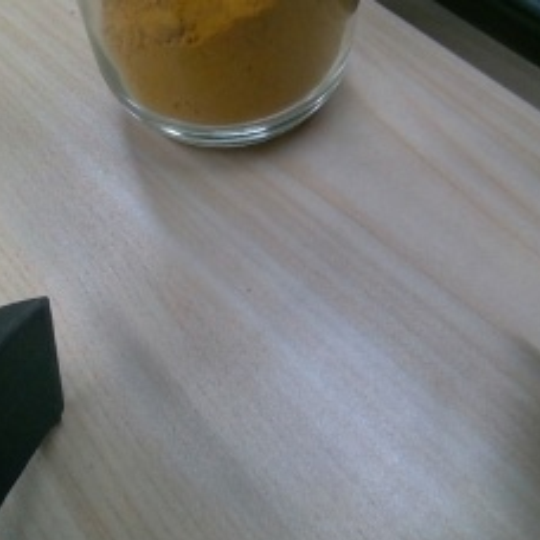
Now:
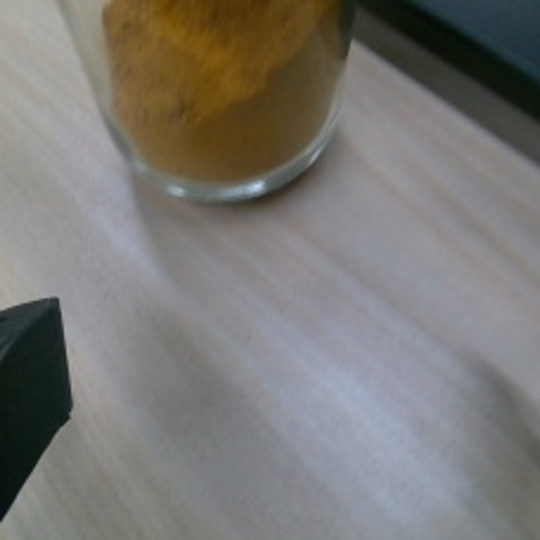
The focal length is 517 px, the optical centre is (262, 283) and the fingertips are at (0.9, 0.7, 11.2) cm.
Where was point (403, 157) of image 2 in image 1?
[413, 108]
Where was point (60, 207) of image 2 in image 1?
[45, 151]
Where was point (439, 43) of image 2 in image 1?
out of view
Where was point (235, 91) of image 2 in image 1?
[241, 8]
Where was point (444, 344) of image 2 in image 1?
[459, 300]
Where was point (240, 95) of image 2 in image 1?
[247, 12]
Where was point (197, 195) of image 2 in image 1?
[193, 139]
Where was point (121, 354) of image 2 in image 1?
[110, 304]
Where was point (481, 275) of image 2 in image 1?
[498, 230]
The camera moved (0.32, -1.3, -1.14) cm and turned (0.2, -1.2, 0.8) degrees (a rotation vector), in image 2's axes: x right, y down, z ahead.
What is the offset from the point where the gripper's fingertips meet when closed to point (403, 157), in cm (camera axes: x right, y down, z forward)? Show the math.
In image 1: (413, 108)
Lens distortion: small
With the camera's turn undone = (413, 108) rotated by (-0.2, 1.2, -0.8) degrees = (422, 107)
Parallax in y = 107 - 157 = -50 px
Pixels from centre = 107 - 283 = -176 px
Depth = (focal length * move down - pixels from centre * move ahead) / parallax = (517 * (-1.3) - (-176) * (-1.14)) / (-50) = (-672.1 - 200.64) / (-50) = -872.74 / (-50) = 17.5 cm
Right of the camera = (x - centre x) * depth / focal length = (403 - 262) * 17.5 / 517 = 4.8 cm
Down from the camera = (y - centre y) * depth / focal length = (157 - 283) * 17.5 / 517 = -4.3 cm
Offset = (right, down, depth) - fingertips = (4.8, -4.3, 17.5) - (0.9, 0.7, 11.2) = (3.9, -5.0, 6.3) cm
Would the fingertips close on that exact spot? no
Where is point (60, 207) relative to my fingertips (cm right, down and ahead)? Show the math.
In image 1: (45, 151)
Lens distortion: small
With the camera's turn undone = (45, 151) rotated by (-0.2, 1.2, -0.8) degrees = (56, 157)
Parallax in y = 157 - 207 = -50 px
Pixels from centre = 157 - 283 = -126 px
Depth = (focal length * move down - pixels from centre * move ahead) / parallax = (517 * (-1.3) - (-126) * (-1.14)) / (-50) = (-672.1 - 143.64) / (-50) = -815.74 / (-50) = 16.3 cm
Right of the camera = (x - centre x) * depth / focal length = (60 - 262) * 16.3 / 517 = -6.4 cm
Down from the camera = (y - centre y) * depth / focal length = (207 - 283) * 16.3 / 517 = -2.4 cm
Offset = (right, down, depth) - fingertips = (-6.4, -2.4, 16.3) - (0.9, 0.7, 11.2) = (-7.3, -3.1, 5.1) cm
Would the fingertips close on that exact spot? no
